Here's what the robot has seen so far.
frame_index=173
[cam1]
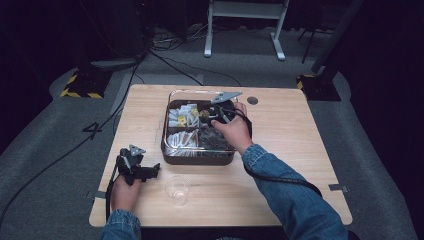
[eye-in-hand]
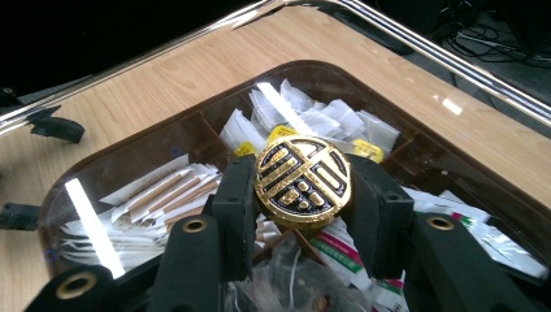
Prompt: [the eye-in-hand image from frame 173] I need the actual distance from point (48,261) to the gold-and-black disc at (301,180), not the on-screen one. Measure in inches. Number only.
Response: 6.2

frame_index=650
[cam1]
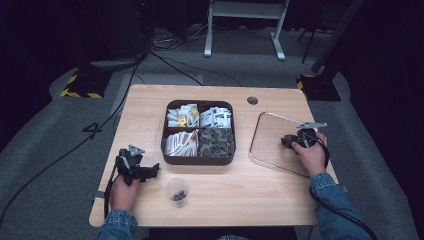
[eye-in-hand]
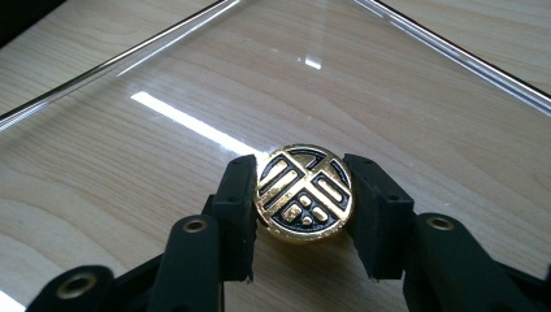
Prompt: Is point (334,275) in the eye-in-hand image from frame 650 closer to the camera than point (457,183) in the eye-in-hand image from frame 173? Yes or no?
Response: yes

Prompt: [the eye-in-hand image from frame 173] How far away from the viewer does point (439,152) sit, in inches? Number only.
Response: 8.3

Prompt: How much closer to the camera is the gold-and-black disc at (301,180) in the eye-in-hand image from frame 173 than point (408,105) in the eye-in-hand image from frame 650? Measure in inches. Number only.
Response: 1.9

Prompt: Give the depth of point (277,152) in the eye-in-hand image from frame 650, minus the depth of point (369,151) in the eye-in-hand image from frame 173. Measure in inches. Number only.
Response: -5.1

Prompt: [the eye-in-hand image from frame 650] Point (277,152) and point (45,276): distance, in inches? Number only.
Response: 4.0

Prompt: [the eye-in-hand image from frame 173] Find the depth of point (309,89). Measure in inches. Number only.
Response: 11.0

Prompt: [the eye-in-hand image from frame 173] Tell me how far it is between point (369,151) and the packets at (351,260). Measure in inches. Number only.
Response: 3.6

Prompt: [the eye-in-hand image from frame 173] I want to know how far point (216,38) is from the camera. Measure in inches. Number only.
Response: 16.0

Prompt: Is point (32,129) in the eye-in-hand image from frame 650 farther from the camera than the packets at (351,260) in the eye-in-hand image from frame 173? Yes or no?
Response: no

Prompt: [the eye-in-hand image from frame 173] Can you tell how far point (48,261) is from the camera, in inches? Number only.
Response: 6.1

